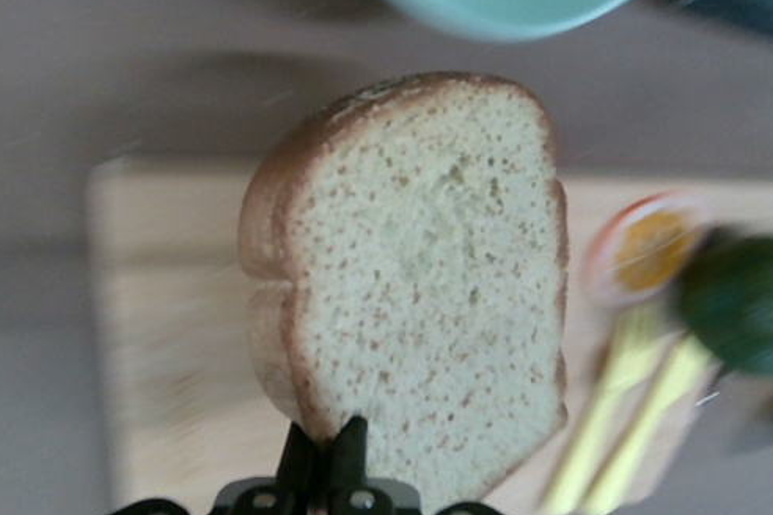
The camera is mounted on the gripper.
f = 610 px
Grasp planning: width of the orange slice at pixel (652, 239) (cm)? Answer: 6.4 centimeters.
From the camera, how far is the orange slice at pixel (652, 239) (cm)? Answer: 27.9 centimeters.
